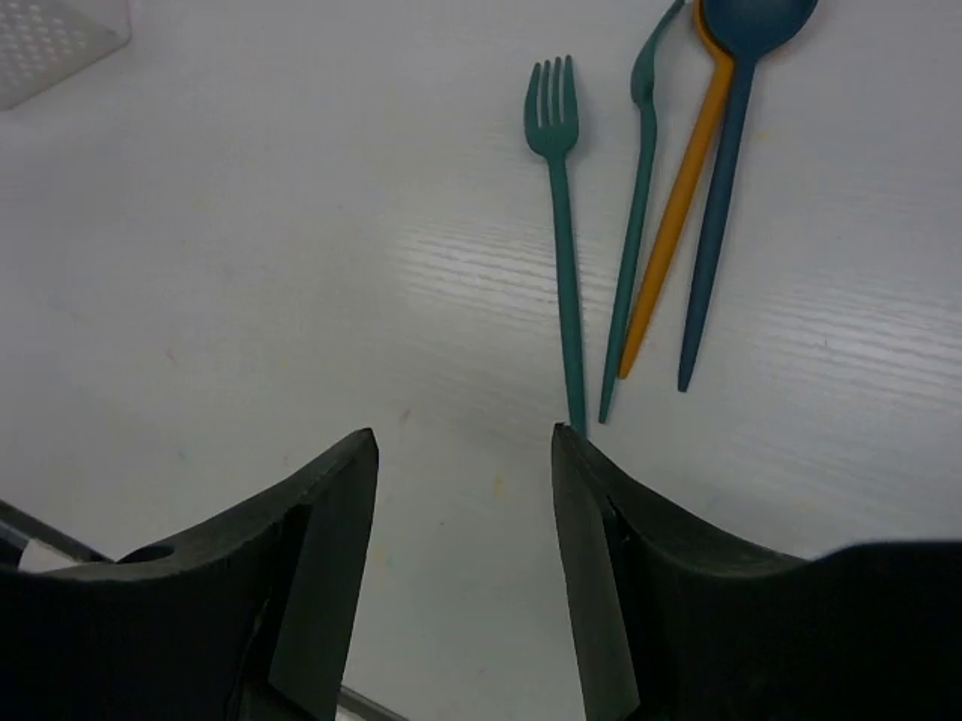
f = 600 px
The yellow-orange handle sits 23.4 centimeters from the camera.
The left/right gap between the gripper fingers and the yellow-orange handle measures 8.5 centimeters to the right.
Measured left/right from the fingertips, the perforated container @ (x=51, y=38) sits 24.3 centimeters to the left.
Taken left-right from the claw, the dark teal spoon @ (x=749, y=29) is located 10.7 centimeters to the right.
